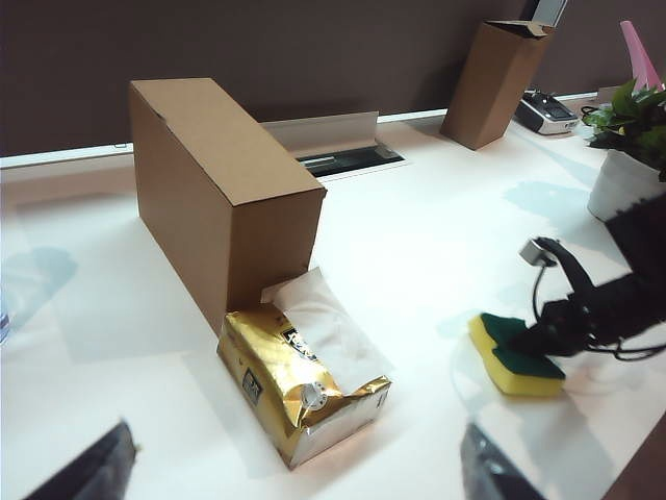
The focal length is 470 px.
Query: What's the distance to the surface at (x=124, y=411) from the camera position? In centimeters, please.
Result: 39.7 centimeters.
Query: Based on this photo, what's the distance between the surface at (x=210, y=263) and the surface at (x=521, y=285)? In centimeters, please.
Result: 44.8 centimeters.
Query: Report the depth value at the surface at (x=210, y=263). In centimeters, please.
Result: 43.6 centimeters.
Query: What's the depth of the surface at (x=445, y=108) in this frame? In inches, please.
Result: 45.1 inches.
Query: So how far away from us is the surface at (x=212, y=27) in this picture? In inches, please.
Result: 25.7 inches.
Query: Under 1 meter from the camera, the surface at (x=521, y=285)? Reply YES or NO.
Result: YES.
